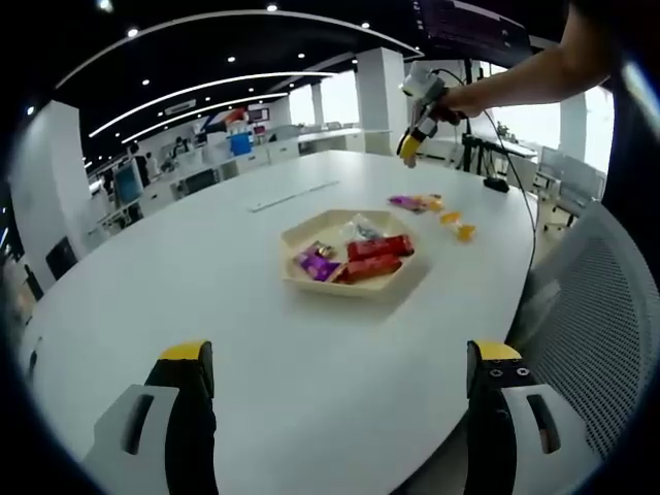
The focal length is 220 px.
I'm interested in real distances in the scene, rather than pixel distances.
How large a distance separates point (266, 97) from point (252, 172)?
6.441 metres

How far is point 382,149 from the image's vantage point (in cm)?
384.2

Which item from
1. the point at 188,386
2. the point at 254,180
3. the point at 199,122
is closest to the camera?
the point at 188,386

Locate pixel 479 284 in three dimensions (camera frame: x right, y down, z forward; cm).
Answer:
(19.3, 4.6, 25.3)

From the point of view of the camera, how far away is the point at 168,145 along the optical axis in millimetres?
4532

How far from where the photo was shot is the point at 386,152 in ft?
12.897

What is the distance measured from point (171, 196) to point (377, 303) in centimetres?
241.5

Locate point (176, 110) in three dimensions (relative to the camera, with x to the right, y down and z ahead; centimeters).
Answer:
(-441.3, -380.8, 376.9)

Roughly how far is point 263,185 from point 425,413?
2.647 feet

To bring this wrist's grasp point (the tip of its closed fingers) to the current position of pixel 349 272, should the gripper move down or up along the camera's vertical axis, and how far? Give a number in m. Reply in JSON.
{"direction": "up", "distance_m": 0.022}

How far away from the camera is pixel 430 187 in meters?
0.582

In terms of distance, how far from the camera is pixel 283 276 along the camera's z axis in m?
0.266

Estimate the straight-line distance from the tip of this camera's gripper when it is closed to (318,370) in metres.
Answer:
0.090

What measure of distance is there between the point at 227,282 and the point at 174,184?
2477 millimetres

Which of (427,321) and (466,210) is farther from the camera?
(466,210)

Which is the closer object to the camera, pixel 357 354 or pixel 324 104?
pixel 357 354

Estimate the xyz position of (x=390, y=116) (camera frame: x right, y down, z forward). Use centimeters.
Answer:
(101.3, -262.4, 360.0)

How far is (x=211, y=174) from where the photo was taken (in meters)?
2.550

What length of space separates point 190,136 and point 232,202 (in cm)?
701.0

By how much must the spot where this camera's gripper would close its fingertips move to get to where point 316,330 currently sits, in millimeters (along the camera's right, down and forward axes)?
(-22, 37, 103)

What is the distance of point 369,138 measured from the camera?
3597mm

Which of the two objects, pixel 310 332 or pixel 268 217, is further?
pixel 268 217

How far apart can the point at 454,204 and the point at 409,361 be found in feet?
1.382

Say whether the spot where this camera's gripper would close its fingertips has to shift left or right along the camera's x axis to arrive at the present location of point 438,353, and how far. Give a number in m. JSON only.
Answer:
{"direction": "right", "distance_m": 0.103}

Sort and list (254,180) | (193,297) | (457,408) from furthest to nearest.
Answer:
(254,180), (193,297), (457,408)

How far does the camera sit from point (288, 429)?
0.134 m

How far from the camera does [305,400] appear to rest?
15.9cm
